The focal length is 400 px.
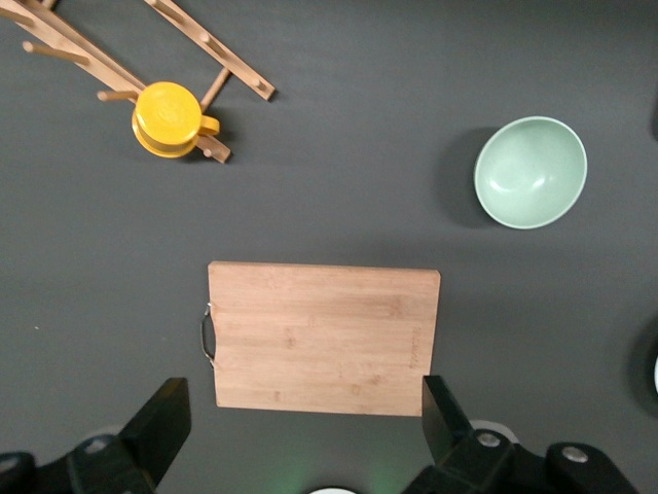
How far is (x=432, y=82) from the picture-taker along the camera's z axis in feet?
1.660

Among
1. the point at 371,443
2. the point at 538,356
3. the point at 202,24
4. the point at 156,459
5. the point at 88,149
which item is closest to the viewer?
the point at 156,459

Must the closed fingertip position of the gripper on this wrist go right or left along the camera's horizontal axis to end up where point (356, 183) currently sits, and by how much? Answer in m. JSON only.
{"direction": "right", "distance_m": 0.043}

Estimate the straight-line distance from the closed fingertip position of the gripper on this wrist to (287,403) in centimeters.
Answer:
49.7

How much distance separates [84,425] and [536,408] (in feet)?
2.430

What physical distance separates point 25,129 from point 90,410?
44.5 cm

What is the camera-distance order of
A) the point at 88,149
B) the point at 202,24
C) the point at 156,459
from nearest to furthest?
the point at 156,459 < the point at 202,24 < the point at 88,149

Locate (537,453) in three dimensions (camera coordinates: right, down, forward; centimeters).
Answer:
(33.8, 33.2, 65.0)

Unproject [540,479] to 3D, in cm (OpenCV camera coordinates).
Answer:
(5.2, 5.6, 9.8)

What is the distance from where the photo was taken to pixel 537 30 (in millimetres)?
487

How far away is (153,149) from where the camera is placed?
475mm

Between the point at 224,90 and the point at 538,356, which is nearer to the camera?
the point at 224,90

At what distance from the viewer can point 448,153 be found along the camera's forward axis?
0.529 metres

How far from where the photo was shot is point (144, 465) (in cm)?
11.5

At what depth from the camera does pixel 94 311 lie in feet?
1.988

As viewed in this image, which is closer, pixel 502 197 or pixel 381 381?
pixel 502 197

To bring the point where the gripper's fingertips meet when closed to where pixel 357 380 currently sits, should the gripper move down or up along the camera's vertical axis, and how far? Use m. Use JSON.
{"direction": "down", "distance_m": 0.135}

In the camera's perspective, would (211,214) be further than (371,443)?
No

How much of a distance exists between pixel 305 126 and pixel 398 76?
13.3cm

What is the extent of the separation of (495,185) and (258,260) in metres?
0.341

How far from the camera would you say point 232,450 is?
66.7 centimetres

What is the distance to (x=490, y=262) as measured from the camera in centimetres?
56.6

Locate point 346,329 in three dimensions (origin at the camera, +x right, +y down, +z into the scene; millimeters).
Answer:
(22, 115, 586)

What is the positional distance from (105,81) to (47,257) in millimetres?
288

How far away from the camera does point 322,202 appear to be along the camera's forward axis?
0.551m

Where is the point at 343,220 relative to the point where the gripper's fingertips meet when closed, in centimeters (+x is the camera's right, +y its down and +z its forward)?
(2.7, -10.5, 39.3)

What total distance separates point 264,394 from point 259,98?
43.6cm
